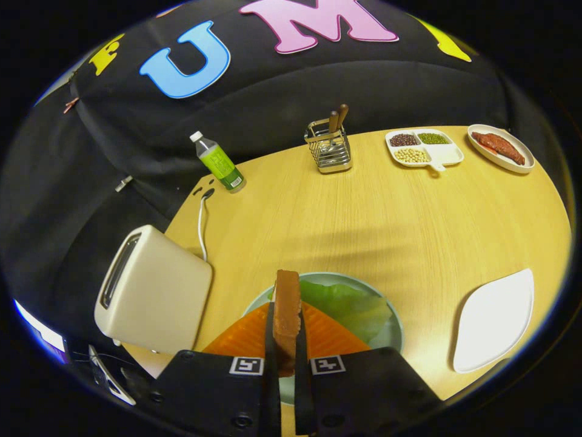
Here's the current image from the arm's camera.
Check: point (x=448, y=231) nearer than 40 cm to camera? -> yes
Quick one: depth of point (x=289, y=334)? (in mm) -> about 92 mm
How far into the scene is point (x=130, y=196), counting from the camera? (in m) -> about 0.717 m
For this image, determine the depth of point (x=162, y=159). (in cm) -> about 72.2 cm
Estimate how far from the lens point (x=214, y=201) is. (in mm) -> about 565 mm
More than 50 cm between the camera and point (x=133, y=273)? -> no
